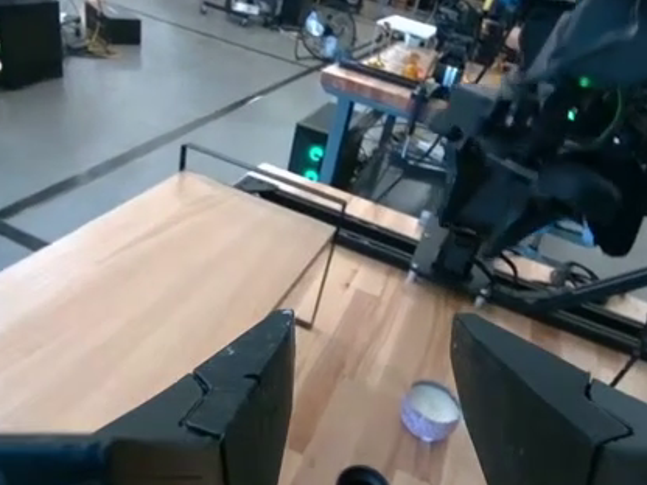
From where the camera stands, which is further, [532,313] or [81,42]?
[81,42]

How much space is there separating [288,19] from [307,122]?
3.391 m

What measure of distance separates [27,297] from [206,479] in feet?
1.271

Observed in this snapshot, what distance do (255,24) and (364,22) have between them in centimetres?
153.9

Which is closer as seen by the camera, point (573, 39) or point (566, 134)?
point (573, 39)

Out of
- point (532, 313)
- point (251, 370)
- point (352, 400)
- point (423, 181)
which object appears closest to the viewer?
point (251, 370)

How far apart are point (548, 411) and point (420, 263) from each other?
72.0 cm

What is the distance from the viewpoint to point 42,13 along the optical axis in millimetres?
3149

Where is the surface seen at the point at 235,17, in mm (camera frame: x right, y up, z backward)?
(-954, 2442, -5541)

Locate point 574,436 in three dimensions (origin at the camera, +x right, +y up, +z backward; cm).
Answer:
(3.1, -2.4, -6.2)

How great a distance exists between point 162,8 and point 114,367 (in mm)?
5691

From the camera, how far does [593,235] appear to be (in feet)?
6.422

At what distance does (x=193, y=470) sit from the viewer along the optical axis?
4.9cm

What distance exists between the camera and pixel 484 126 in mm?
410

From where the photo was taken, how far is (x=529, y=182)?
40.0cm

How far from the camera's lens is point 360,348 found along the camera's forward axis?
61.9 centimetres

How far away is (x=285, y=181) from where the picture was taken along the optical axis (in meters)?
0.936

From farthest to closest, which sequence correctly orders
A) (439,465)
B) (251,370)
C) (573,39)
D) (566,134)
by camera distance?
1. (439,465)
2. (566,134)
3. (573,39)
4. (251,370)

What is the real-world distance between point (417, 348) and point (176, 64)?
4.150 metres

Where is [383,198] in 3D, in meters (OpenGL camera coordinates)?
(0.331, 0.242, -2.789)

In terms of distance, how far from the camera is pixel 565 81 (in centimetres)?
37.0

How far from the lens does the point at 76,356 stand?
0.342m
